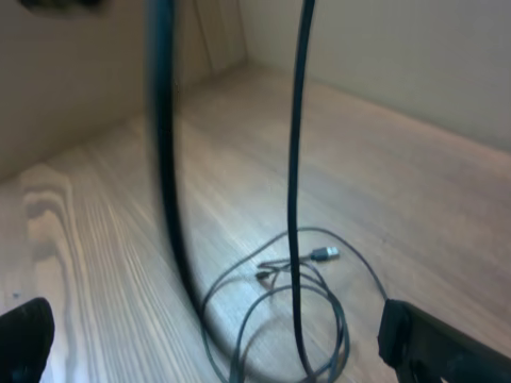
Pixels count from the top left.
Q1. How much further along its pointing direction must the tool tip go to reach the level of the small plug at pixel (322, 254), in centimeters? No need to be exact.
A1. 29 centimeters.

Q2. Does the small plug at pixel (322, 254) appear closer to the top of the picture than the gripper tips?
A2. Yes.

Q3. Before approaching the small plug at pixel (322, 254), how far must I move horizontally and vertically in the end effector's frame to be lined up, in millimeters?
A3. Right 122 millimeters; down 180 millimeters.

